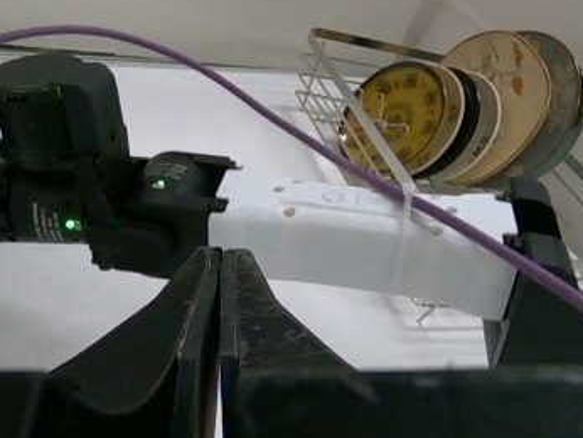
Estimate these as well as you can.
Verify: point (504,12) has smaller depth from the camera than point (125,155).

no

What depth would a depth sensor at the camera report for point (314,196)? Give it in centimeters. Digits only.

40.4

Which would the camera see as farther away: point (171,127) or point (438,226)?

point (171,127)

